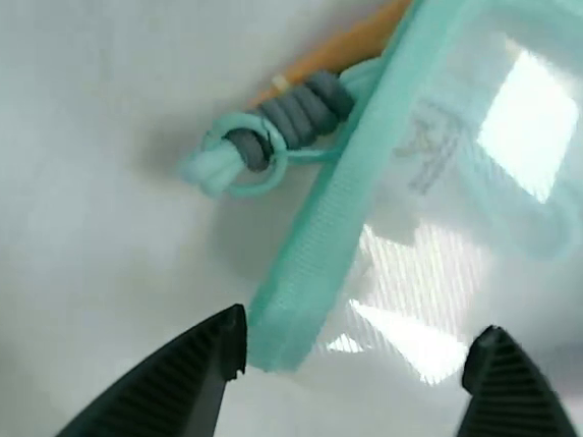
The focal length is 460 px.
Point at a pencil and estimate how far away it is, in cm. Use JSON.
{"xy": [343, 46], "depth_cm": 15.3}
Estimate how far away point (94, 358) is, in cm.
20.7
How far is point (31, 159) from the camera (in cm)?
17.9
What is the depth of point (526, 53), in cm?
15.0
